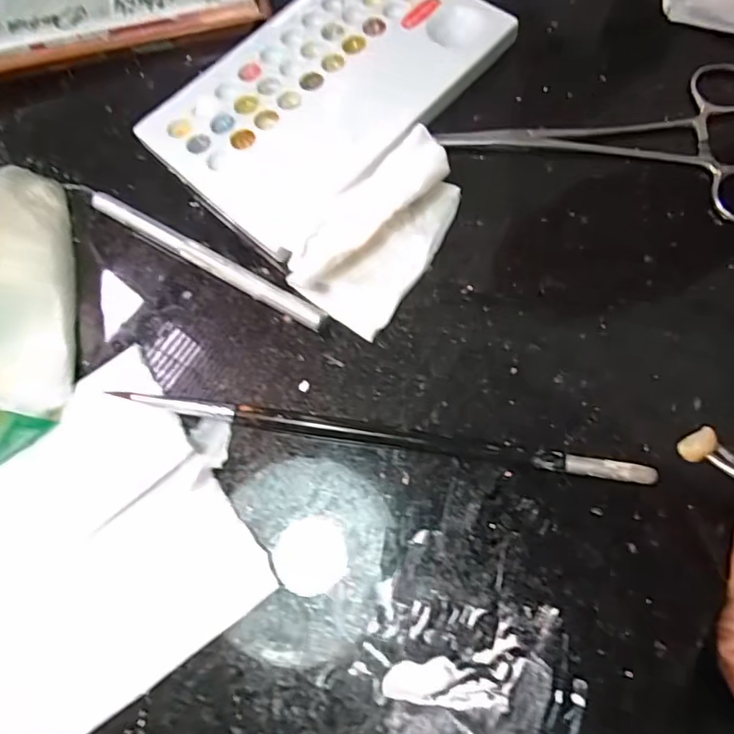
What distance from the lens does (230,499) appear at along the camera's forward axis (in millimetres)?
196

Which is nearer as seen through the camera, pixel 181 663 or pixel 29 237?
pixel 181 663

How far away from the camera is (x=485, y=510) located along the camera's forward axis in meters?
0.185

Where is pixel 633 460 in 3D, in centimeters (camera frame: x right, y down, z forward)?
(8.8, 3.0, 18.2)

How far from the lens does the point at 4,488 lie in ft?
0.675

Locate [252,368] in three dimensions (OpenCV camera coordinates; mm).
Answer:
(-42, 0, 210)

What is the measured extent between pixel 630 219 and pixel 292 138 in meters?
0.144

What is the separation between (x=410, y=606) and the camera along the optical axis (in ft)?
0.589

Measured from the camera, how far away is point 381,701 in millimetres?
173

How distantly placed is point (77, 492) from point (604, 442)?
0.597 feet

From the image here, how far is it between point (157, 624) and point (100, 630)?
1.9 centimetres

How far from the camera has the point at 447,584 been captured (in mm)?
180

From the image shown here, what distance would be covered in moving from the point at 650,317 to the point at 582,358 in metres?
0.030

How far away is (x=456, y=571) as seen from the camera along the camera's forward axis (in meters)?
0.181

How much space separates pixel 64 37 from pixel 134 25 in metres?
0.034

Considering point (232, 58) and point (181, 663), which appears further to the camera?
point (232, 58)

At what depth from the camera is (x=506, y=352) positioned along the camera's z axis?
0.200 meters

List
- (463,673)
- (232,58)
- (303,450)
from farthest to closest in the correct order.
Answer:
1. (232,58)
2. (303,450)
3. (463,673)

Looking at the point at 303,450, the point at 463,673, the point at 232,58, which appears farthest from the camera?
the point at 232,58

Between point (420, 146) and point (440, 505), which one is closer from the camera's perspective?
point (440, 505)

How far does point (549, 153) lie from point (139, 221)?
0.173 m

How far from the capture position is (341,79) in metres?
0.236

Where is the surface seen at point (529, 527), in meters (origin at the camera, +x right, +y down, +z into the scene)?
(0.053, 0.051, 0.182)
